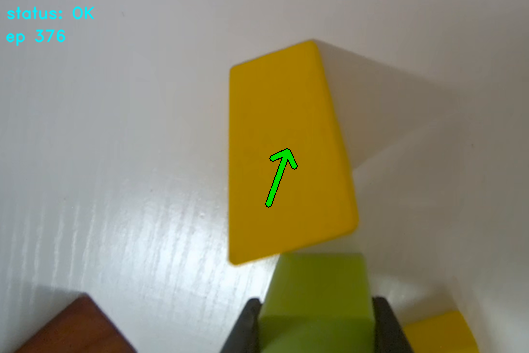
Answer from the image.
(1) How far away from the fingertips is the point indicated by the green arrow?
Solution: About 4.9 centimetres.
